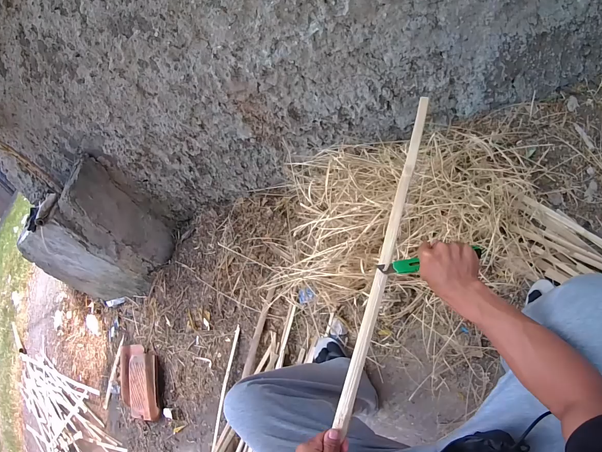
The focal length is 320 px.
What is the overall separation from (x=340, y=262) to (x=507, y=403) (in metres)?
0.57

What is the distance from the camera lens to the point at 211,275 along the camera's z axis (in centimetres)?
116.9

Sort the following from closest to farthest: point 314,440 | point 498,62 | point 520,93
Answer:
point 314,440
point 498,62
point 520,93

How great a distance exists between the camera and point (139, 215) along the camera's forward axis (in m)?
1.20

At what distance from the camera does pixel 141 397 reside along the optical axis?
3.582 ft

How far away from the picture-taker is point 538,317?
363 mm

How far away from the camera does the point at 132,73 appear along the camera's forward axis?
0.78 meters

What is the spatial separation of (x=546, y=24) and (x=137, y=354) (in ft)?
6.47

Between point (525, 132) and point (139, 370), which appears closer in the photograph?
point (525, 132)

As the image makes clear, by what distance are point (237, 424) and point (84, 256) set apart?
1.03 meters

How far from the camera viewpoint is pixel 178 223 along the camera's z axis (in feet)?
4.40

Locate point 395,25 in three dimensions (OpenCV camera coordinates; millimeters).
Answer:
(233, -532, 697)

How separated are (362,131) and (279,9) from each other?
0.50 meters

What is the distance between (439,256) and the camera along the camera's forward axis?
16.58 inches

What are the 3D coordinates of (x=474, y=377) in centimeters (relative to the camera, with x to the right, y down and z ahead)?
(42.6, 41.1, 67.6)

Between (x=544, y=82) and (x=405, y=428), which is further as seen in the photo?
(x=544, y=82)

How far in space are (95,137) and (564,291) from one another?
52.49 inches

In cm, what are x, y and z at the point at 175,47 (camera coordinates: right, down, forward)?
(-37.1, -47.0, 73.5)

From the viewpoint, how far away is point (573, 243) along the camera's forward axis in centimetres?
63.3

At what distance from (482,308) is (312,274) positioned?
56.9cm

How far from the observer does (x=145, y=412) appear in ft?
3.43

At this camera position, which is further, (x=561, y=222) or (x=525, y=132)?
(x=525, y=132)

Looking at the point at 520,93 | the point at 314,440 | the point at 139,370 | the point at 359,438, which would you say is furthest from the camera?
the point at 139,370
